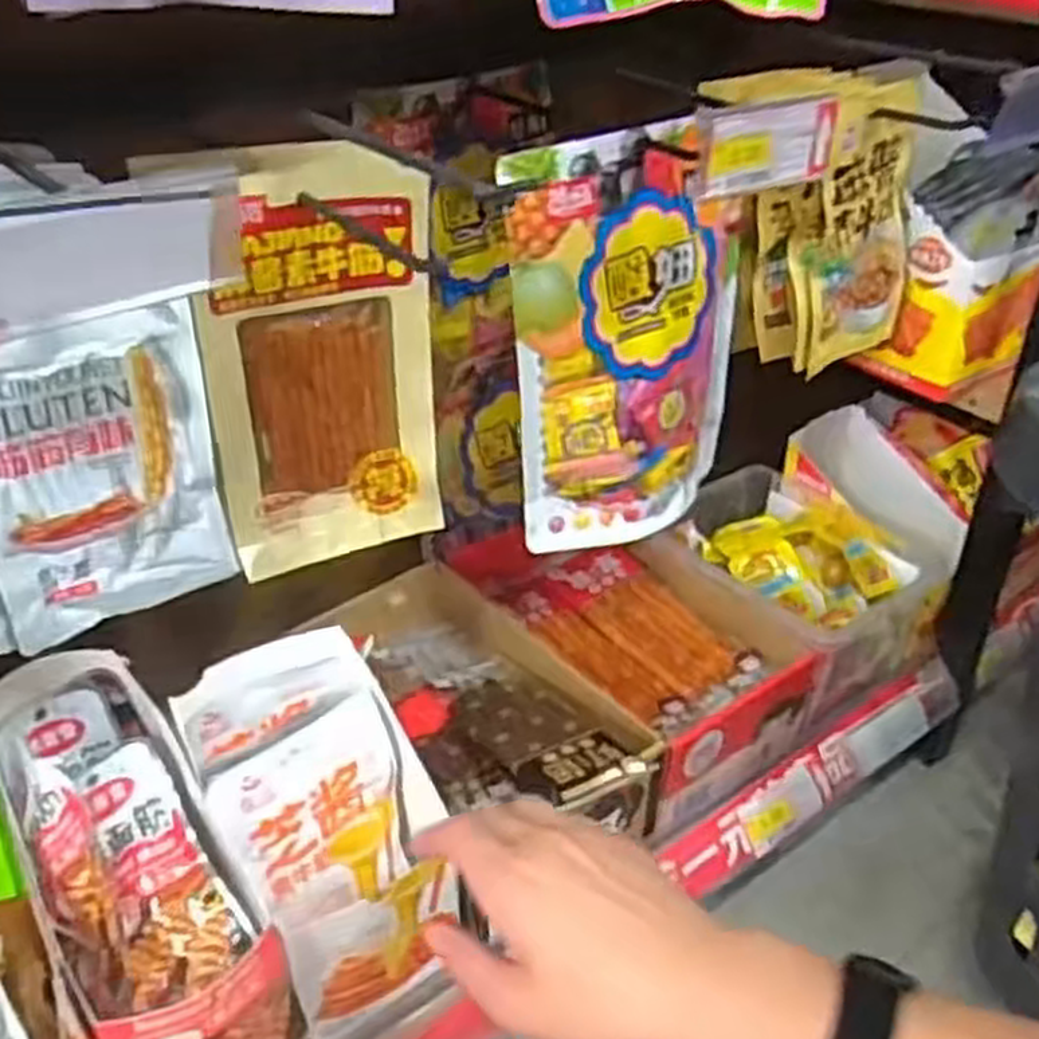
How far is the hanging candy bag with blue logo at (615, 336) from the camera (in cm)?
65.4
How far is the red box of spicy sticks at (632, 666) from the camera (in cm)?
81.4
